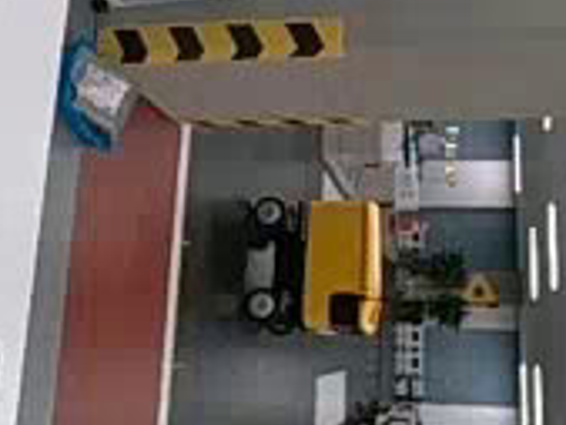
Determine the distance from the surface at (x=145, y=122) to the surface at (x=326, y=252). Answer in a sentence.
distance from the surface at (x=145, y=122) to the surface at (x=326, y=252) is roughly 166 centimetres

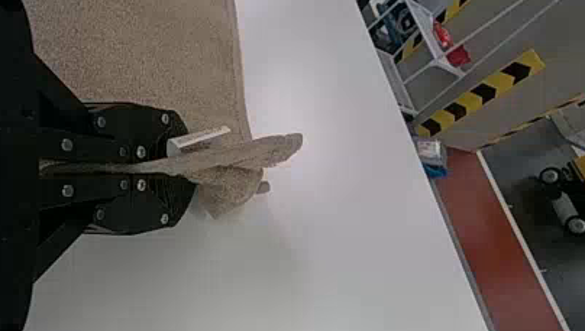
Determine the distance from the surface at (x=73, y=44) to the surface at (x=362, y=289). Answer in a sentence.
distance from the surface at (x=73, y=44) to the surface at (x=362, y=289) is roughly 28 centimetres

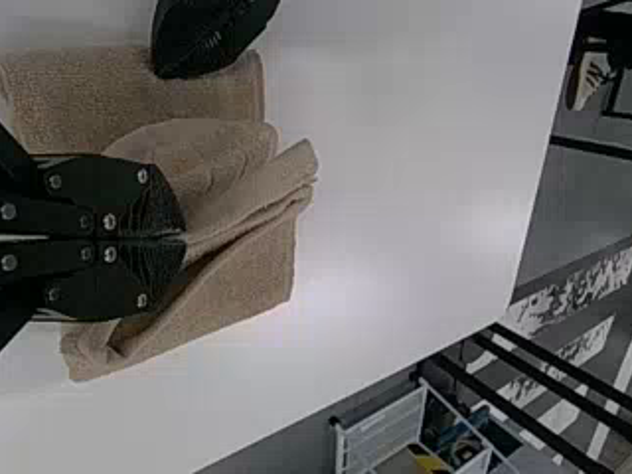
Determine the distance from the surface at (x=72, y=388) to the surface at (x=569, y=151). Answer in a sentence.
distance from the surface at (x=72, y=388) to the surface at (x=569, y=151) is roughly 264 centimetres

